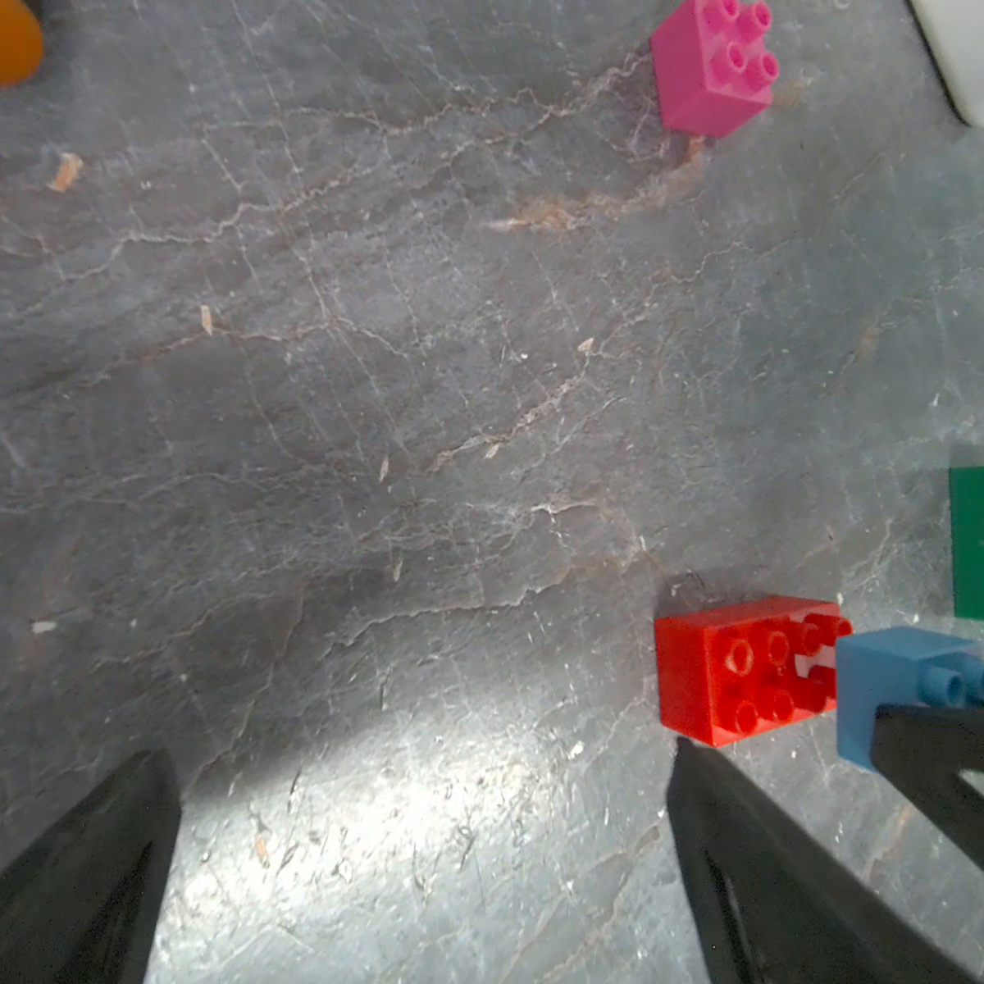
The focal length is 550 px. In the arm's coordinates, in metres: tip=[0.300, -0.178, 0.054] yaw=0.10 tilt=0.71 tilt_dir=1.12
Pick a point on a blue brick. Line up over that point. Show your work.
Blue brick: pixel (917, 667)
Spot straight below the gripper: (343, 722)
Error right in the picture ≈ 0.141 m
Error up in the picture ≈ 0.009 m
Picture right, in the arm's axes = (cos(yaw), sin(yaw)) = (cos(0.10), sin(0.10)) = (0.995, 0.100)
Picture up, in the arm's axes = (-sin(yaw), cos(yaw)) = (-0.100, 0.995)
Move = error right · picture right + error up · picture up = 0.141 · (0.995, 0.100) + 0.009 · (-0.100, 0.995) = (0.139, 0.023) m
Goal = tip + move = (0.300, -0.178) + (0.139, 0.023) = (0.439, -0.155) m
Distance to move = √(0.139² + 0.023²) = 0.141 m
Lined up to begin with (within 0.02 m)? 0.141 ≥ 0.02, so no
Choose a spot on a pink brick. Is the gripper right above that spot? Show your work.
Pink brick: pixel (715, 70)
Spot straight below the gripper: (343, 722)
Error right in the picture ≈ 0.114 m
Error up in the picture ≈ 0.182 m
Picture right, in the arm's axes = (cos(yaw), sin(yaw)) = (cos(0.10), sin(0.10)) = (0.995, 0.100)
Picture up, in the arm's axes = (-sin(yaw), cos(yaw)) = (-0.100, 0.995)
Move = error right · picture right + error up · picture up = 0.114 · (0.995, 0.100) + 0.182 · (-0.100, 0.995) = (0.095, 0.192) m
Goal = tip + move = (0.300, -0.178) + (0.095, 0.192) = (0.395, 0.014) m
Distance to move = √(0.095² + 0.192²) = 0.214 m
Lined up (within 0.02 m)? 0.214 ≥ 0.02, so no
